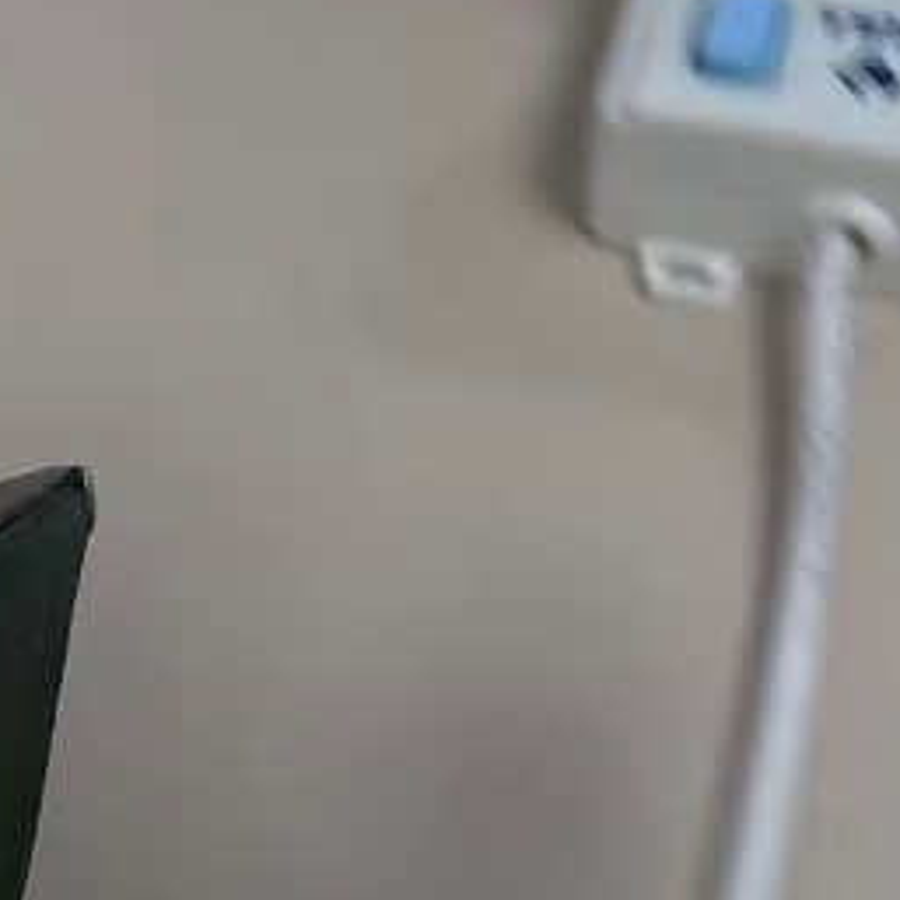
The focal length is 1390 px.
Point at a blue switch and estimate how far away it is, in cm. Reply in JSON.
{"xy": [744, 15], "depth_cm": 20.5}
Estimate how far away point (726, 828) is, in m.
0.177
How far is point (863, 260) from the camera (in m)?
0.214
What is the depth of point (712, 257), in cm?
22.1
